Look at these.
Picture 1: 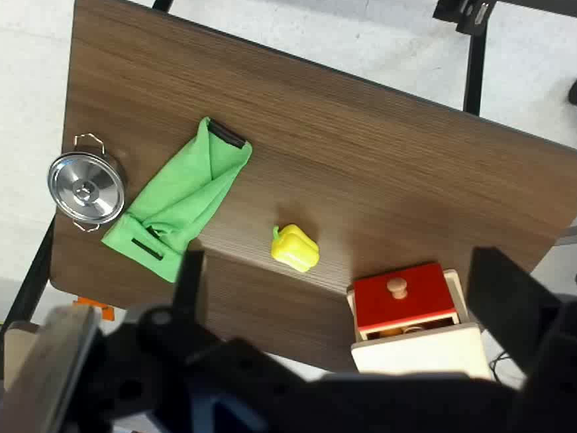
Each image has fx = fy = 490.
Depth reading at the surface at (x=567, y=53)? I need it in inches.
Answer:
About 47.0 in
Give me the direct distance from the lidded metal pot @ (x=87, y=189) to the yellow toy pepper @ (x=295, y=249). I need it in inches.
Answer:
About 10.7 in
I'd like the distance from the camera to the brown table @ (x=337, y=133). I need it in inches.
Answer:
About 22.5 in
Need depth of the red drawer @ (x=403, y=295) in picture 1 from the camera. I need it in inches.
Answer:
About 24.9 in
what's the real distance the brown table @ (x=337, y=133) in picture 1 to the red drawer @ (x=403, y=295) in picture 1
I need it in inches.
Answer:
About 8.9 in
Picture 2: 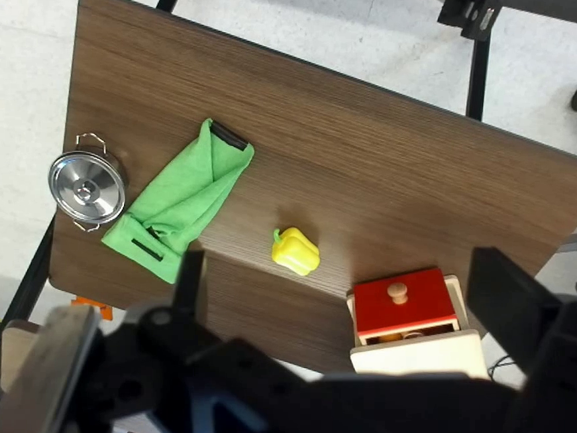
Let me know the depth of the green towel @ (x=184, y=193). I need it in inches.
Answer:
About 24.1 in
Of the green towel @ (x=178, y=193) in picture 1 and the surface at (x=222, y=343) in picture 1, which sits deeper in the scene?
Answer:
The green towel @ (x=178, y=193) in picture 1
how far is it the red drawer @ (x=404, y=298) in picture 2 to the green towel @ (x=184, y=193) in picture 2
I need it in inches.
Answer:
About 12.2 in
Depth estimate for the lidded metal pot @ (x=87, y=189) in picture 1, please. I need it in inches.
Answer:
About 23.3 in
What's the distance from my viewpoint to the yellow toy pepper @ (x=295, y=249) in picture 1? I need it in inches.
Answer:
About 24.6 in
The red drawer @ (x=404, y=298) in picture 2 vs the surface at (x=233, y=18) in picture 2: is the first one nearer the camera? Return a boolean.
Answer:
True
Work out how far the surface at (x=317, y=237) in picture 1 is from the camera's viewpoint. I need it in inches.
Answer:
About 25.5 in
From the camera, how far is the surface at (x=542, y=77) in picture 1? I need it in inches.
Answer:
About 48.6 in
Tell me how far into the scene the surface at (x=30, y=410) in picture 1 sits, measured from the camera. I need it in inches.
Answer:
About 3.2 in
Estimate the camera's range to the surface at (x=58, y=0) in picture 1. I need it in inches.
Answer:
About 48.9 in
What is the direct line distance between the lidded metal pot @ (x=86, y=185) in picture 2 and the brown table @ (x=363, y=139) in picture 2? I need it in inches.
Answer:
About 13.4 in
